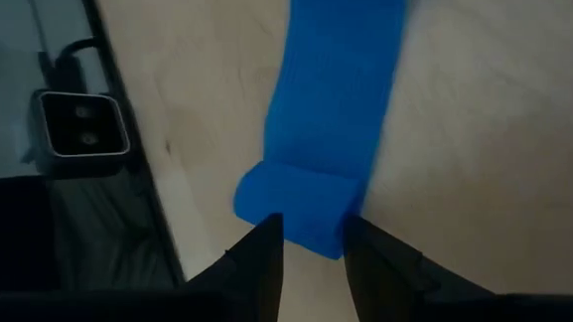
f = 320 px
[request] Estimate, in the real 3D scene, the distance from the point at (111, 89) to the point at (406, 176).
Options: 20 centimetres | 41 centimetres
[reply] 20 centimetres
[request] Looking at this photo, would you say the point at (111, 89) is nearer to the camera than the point at (406, 176)?
Options: Yes | No
[reply] No
[request] Please report the distance between the lens and the point at (270, 315).
Options: 11 centimetres | 7 centimetres
[reply] 7 centimetres
[request] Nearer to camera: the point at (340, 204), or the point at (131, 29)?
Options: the point at (131, 29) | the point at (340, 204)
[reply] the point at (340, 204)
[request] farther from camera: the point at (561, 90) or the point at (404, 17)?
Options: the point at (561, 90) | the point at (404, 17)
[reply] the point at (404, 17)
